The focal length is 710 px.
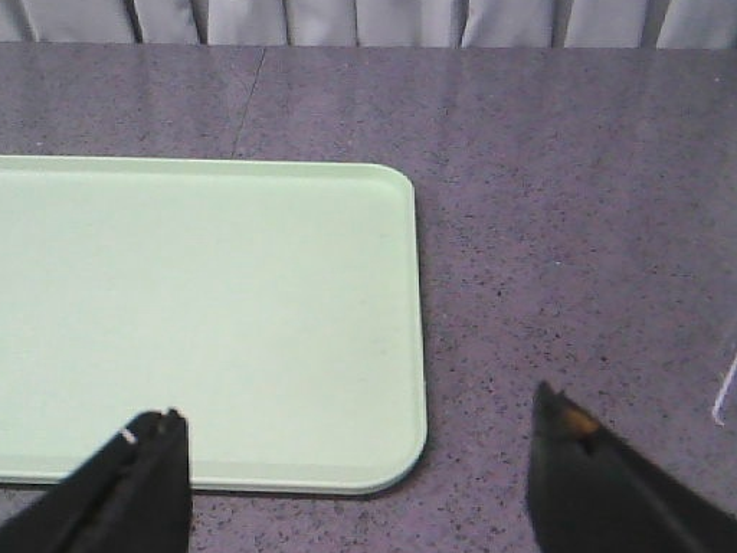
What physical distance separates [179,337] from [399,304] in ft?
0.41

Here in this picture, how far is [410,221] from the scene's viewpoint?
0.46 metres

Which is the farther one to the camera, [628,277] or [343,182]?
[343,182]

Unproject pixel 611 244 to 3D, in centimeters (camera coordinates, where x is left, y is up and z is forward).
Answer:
(-15.5, 2.1, 46.3)

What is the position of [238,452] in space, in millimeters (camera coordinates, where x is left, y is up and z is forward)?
(61, -83, 334)

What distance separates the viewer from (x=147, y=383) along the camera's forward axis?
36.3cm

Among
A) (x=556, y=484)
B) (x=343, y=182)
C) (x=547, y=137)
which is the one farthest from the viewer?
(x=547, y=137)

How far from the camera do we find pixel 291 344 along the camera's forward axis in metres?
0.39

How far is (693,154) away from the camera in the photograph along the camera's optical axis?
545mm

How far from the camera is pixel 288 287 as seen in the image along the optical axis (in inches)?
16.54

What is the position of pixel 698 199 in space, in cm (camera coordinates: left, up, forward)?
(-22.8, 5.3, 50.2)

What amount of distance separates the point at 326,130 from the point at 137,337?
0.26 metres

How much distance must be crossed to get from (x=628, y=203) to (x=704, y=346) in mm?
134

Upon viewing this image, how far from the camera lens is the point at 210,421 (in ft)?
1.14

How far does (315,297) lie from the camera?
41.4 cm

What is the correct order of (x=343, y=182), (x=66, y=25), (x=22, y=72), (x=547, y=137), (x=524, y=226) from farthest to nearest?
(x=66, y=25) → (x=22, y=72) → (x=547, y=137) → (x=343, y=182) → (x=524, y=226)

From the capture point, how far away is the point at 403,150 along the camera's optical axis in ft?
1.80

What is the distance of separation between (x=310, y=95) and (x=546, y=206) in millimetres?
239

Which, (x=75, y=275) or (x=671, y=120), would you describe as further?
(x=671, y=120)

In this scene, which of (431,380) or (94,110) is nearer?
(431,380)

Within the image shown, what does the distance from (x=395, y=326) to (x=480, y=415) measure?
0.07 metres

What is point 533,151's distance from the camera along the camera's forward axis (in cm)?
54.8

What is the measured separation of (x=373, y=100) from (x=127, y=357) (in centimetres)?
33.2
